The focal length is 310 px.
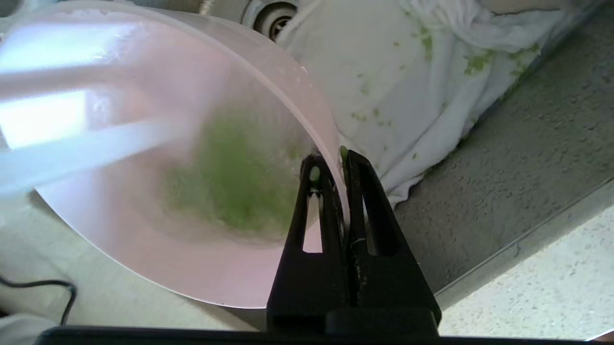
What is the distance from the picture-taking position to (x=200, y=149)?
0.516ft

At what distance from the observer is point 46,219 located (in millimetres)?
370

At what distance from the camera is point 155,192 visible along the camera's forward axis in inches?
6.03

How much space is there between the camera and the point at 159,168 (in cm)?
15.3

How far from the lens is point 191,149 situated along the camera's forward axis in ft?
0.514

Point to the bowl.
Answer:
(144,192)

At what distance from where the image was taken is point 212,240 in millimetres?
160

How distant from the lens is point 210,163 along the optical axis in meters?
0.160

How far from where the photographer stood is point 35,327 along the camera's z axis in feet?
1.488
